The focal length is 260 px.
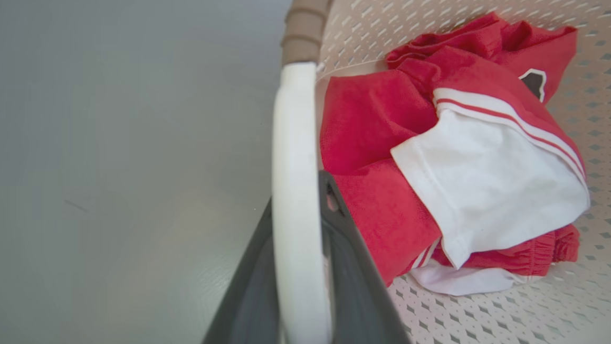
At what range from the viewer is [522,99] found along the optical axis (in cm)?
16.2

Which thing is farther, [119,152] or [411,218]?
[119,152]

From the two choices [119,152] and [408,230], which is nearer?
[408,230]

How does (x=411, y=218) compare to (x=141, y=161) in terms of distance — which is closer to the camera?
(x=411, y=218)

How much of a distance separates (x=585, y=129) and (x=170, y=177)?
333 millimetres

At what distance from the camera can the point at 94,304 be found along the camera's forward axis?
203 millimetres

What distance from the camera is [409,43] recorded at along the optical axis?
0.628ft

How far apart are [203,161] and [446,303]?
21.0cm

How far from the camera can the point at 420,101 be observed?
0.158 metres

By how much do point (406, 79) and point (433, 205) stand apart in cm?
8.0

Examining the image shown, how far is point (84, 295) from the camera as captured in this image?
20.2cm

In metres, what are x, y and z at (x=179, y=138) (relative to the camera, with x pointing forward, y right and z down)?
(0.208, -0.104, -0.028)

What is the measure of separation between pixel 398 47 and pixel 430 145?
95mm

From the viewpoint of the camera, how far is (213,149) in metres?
0.213

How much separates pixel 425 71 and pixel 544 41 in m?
0.102

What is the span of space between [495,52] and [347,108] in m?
0.112

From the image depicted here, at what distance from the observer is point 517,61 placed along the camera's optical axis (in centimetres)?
18.1

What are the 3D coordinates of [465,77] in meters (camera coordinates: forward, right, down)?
(0.157, 0.097, -0.058)

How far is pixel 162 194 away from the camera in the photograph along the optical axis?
207 mm

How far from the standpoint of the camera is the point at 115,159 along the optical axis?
202 mm

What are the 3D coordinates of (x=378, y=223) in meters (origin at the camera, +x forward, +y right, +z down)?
(0.139, 0.039, 0.027)
